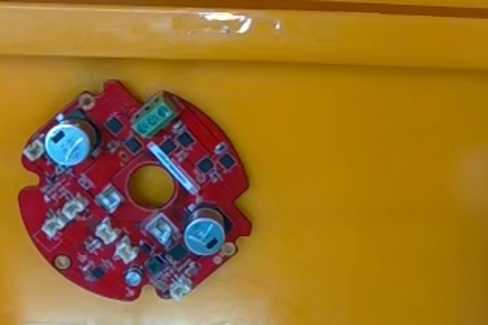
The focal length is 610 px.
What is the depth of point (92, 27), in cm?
17.4
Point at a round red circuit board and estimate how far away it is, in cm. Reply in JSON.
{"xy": [90, 221], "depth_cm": 25.2}
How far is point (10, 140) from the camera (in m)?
0.251
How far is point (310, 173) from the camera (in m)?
0.261
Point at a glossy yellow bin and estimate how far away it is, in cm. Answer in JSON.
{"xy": [453, 173], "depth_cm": 26.3}
